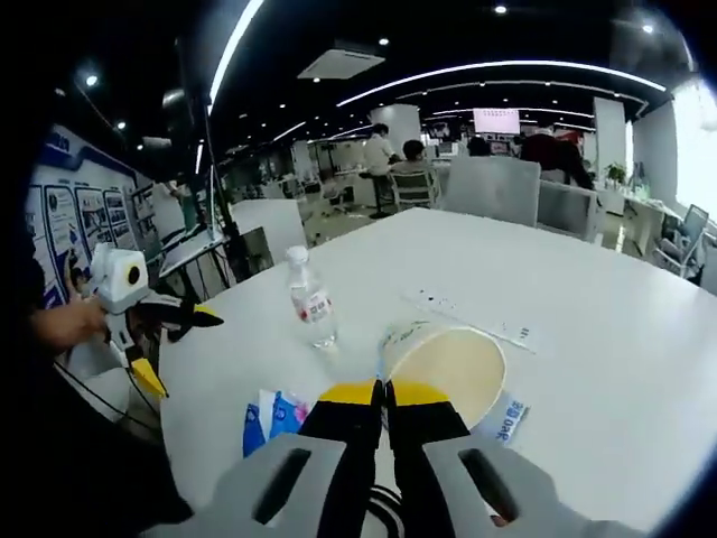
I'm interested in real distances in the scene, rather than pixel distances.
pixel column 276, row 425–pixel column 567, row 387 distance:
408 mm.
depth reading for pixel column 457, row 262:
612 mm.
depth reading for pixel column 214, row 281:
1633 mm.
Euclidean pixel column 446, row 306–pixel column 457, row 262:
194 mm.
pixel column 353, row 267 depth value:
665 mm.
